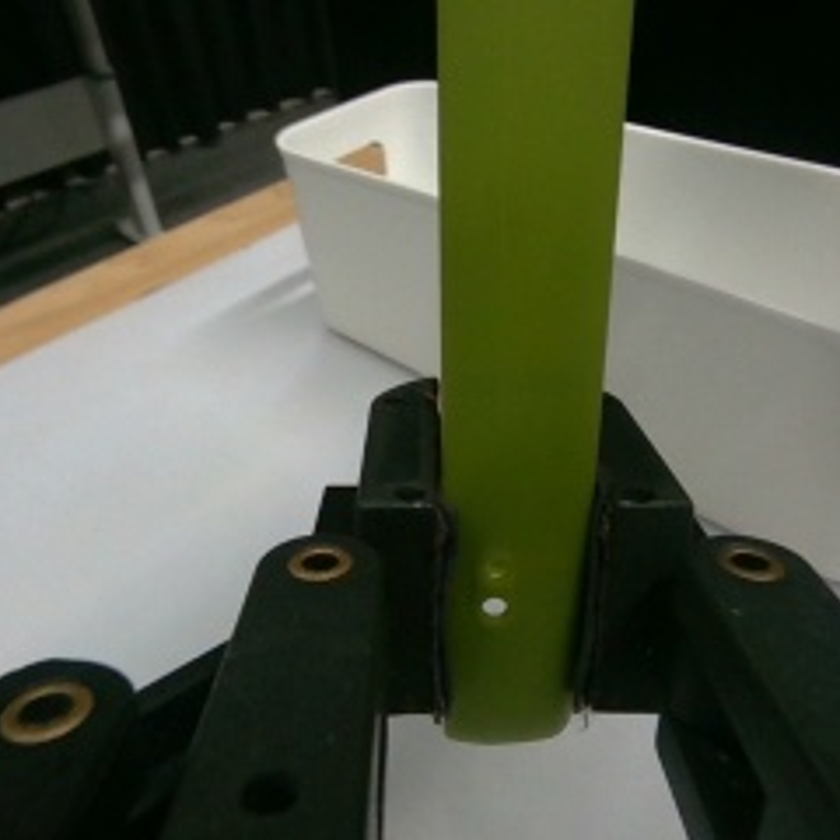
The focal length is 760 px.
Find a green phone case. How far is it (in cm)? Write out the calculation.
Location: (533, 330)
Opposite edges: (439, 372), (603, 372)
Size in the image = 603 − 439 = 164 px
Actual size ≈ 1.6 cm
Depth = focal length × actual size ÷ size in the image = 760 × 1.6 ÷ 164 = 7.4 cm
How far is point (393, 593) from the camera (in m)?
0.082
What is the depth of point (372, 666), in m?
0.060
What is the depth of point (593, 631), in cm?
8.3
